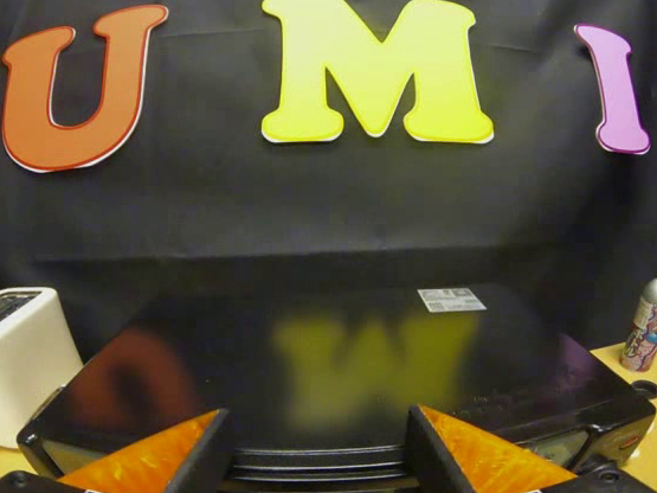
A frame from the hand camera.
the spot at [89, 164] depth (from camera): 45.3 centimeters
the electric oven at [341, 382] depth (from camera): 18.3 centimeters
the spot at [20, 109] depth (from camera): 41.9 centimeters
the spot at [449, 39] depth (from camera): 47.2 centimeters
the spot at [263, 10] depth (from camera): 45.1 centimeters
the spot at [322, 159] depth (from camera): 48.2 centimeters
